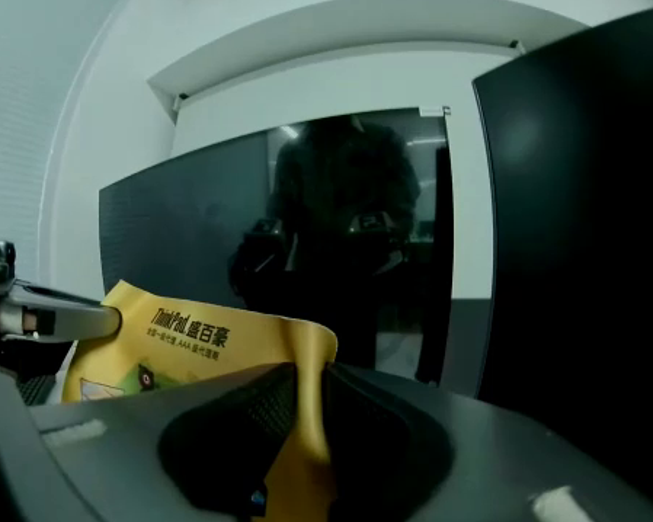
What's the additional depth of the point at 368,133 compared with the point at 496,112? 4 inches
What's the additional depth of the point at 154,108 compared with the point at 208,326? 19 inches
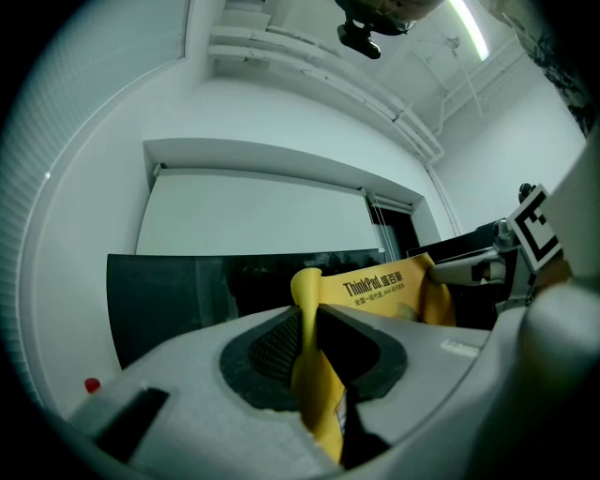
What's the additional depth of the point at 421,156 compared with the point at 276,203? 42 inches
